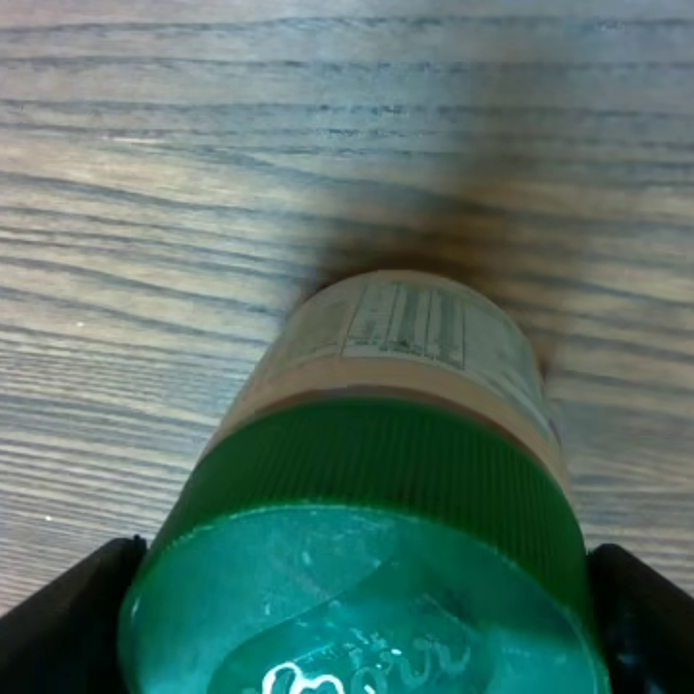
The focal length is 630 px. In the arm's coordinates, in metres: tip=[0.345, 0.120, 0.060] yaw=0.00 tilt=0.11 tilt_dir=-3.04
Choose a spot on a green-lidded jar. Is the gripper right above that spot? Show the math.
Green-lidded jar: at (363, 567)
Where the gripper would land: (371, 574)
Gap right in the picture ≈ 0.001 m
Gap up in the picture ≈ 0.016 m
Picture right, in the arm's axes = (cos(yaw), sin(yaw)) = (cos(0.00), sin(0.00)) = (1.000, 0.000)
Picture up, in the arm's axes = (-sin(yaw), cos(yaw)) = (0.000, 1.000)
Move = gap right × picture right + gap up × picture up = 0.001 × (1.000, 0.000) + 0.016 × (0.000, 1.000) = (0.001, 0.016) m
New position = tip + move = (0.345, 0.120) + (0.001, 0.016) = (0.346, 0.136) m
Length of the move = √(0.001² + 0.016²) = 0.016 m
Lined up (within 0.02 m)? 0.016 < 0.02, so yes
